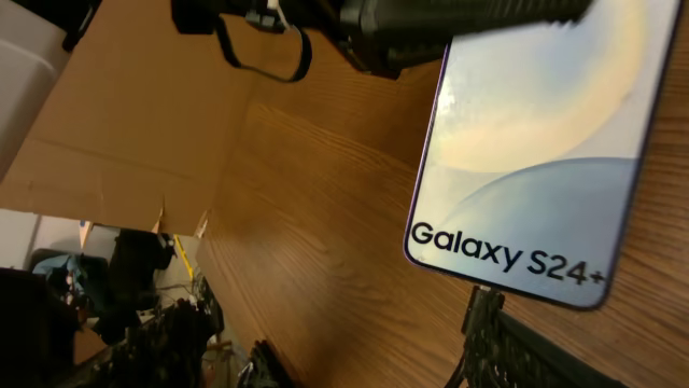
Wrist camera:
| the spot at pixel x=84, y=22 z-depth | 0.155 metres. |
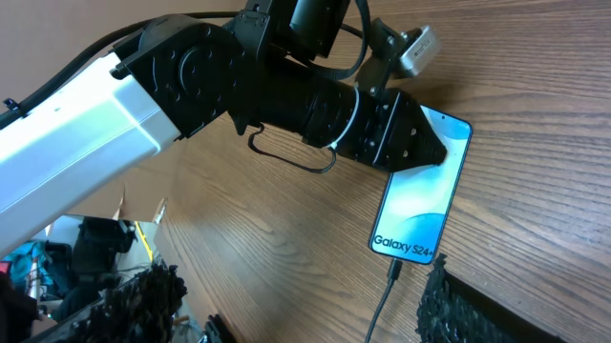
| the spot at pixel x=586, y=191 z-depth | 0.256 metres. |
